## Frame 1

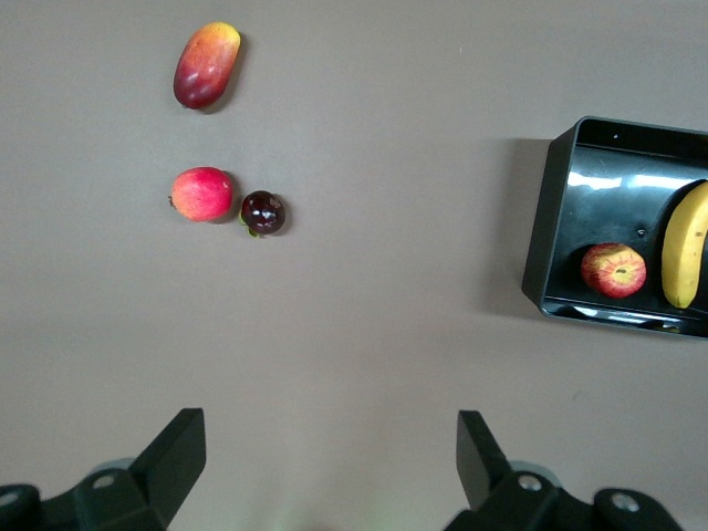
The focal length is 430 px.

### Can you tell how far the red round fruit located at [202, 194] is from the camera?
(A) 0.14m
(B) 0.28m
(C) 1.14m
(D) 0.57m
D

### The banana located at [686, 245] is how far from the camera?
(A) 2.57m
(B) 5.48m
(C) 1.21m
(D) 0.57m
D

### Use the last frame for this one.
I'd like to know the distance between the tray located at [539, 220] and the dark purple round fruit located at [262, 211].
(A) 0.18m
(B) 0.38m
B

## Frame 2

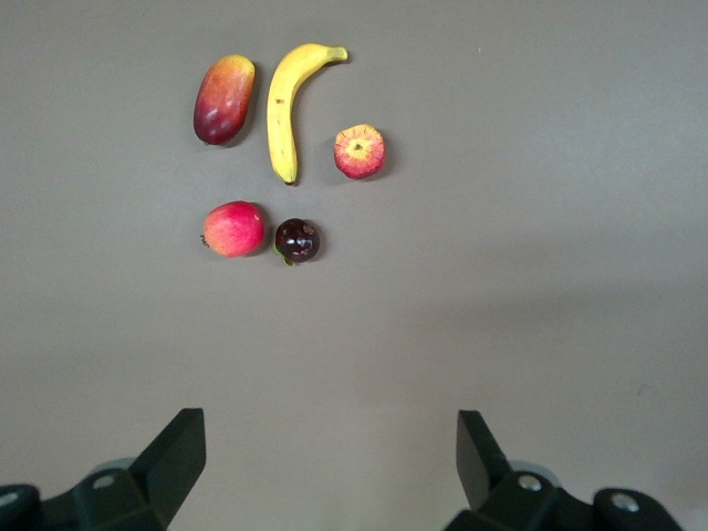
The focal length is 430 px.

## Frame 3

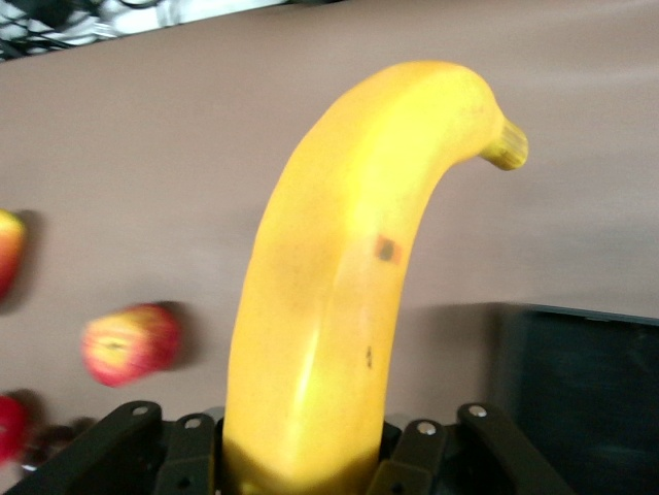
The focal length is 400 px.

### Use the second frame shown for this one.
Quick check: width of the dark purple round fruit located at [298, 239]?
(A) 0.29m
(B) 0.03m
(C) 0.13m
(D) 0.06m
D

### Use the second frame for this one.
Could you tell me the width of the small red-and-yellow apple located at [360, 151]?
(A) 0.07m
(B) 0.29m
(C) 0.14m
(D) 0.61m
A

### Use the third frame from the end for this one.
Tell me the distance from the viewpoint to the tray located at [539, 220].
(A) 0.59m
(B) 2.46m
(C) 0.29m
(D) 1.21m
A

